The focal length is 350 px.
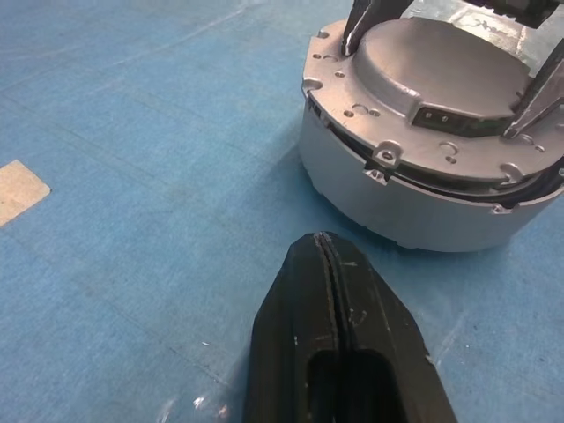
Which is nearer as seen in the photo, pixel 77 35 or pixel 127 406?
pixel 127 406

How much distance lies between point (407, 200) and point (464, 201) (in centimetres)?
1.4

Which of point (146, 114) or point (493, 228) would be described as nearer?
point (493, 228)

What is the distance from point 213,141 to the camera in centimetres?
14.6

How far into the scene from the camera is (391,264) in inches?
4.48

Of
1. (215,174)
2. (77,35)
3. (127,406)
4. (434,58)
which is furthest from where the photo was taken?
(77,35)

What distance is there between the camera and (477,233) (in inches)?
3.91

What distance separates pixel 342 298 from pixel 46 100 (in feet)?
0.533

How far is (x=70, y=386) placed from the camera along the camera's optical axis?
84mm

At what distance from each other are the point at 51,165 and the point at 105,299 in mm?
64

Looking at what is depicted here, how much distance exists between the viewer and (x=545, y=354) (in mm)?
98

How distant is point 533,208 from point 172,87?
0.156m

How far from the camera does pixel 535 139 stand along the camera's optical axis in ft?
0.326

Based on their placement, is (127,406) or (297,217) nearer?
(127,406)

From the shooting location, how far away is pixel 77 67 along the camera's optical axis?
172 mm

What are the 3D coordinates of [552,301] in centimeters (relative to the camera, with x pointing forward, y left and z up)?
(10.9, -8.6, -2.8)

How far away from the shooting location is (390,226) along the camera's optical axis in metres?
0.105

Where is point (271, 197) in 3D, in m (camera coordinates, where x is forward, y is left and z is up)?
(0.128, 0.005, 0.006)

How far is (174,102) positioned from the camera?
160mm

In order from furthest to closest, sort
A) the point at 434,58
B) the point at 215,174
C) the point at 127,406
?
the point at 215,174, the point at 434,58, the point at 127,406

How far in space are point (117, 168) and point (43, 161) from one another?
29 millimetres

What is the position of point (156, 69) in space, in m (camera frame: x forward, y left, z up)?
(0.177, 0.066, 0.075)

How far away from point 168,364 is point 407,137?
8.8 cm
